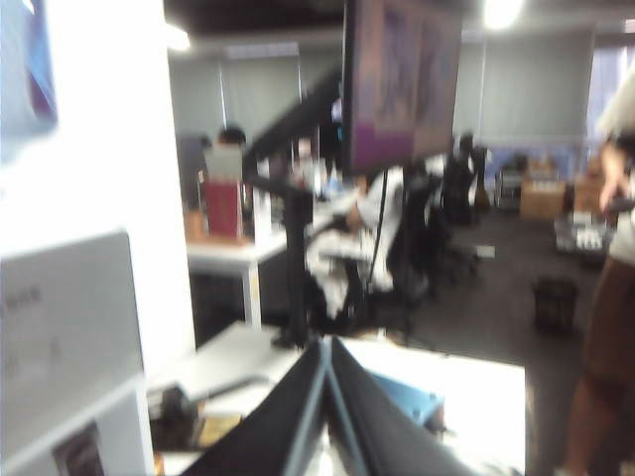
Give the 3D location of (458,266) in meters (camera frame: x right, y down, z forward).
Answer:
(0.979, 0.198, 3.319)

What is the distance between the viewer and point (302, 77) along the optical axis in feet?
12.67

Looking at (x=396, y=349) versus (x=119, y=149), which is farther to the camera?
(x=396, y=349)

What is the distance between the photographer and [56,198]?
0.62m

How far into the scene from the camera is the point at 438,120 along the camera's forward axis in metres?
0.94

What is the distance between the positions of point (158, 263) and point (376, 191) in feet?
5.05

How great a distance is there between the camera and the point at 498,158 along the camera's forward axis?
3.95m

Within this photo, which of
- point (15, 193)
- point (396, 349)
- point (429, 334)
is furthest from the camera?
point (429, 334)

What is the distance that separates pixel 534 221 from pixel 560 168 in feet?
1.98

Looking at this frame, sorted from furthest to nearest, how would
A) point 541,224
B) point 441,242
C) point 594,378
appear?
point 541,224, point 441,242, point 594,378

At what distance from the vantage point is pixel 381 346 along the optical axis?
903mm

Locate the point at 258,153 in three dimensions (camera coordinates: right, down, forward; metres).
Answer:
(-0.150, -0.191, 0.995)

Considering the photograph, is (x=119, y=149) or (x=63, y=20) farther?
(x=119, y=149)

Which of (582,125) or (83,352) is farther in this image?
(582,125)

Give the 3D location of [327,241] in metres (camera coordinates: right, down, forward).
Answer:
(0.009, 0.010, 2.333)

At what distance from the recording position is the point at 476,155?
3.26 metres

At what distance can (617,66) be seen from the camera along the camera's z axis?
11.609ft

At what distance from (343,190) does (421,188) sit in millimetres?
749

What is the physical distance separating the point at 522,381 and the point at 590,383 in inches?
26.86

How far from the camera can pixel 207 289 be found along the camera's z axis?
1.71 m

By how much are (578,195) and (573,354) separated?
74.71 inches

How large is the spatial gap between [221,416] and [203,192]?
120.7cm

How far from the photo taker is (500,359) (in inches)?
82.38
